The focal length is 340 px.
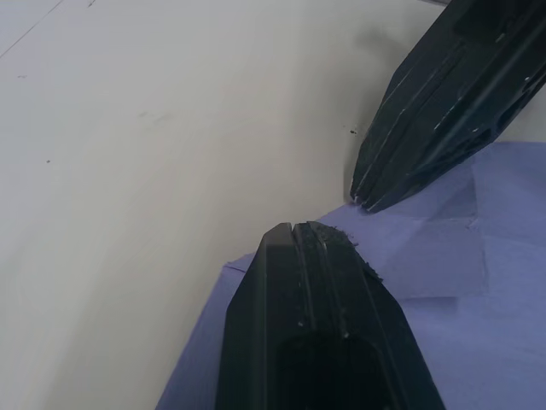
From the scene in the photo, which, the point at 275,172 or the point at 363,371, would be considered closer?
the point at 363,371

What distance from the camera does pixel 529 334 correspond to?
0.077m

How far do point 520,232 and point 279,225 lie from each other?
6.6 centimetres

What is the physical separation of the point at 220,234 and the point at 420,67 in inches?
2.87

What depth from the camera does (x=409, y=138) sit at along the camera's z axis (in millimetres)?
84

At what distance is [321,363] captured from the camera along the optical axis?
5.3 centimetres

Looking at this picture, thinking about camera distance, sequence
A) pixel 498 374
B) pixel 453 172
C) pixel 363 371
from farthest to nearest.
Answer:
pixel 453 172
pixel 498 374
pixel 363 371

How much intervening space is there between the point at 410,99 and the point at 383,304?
0.178 feet

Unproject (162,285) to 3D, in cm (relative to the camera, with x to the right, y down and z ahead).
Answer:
(-3.1, 2.3, 9.3)

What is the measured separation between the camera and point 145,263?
0.098m

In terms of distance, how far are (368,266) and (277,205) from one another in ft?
0.143

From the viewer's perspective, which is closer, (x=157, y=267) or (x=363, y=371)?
(x=363, y=371)

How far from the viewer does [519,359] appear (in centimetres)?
7.5

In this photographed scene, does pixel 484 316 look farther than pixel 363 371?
Yes

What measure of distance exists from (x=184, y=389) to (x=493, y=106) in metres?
0.097

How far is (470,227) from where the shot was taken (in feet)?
0.305

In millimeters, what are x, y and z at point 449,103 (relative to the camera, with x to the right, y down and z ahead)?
(43, -24, 81)

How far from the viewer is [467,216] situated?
0.095m

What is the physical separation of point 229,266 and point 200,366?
27 millimetres

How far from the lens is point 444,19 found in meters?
0.087

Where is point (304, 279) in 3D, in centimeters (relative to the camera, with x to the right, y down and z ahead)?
(0.6, 1.4, 6.3)

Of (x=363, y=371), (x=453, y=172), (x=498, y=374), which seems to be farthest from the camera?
(x=453, y=172)

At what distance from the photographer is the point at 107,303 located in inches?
3.61
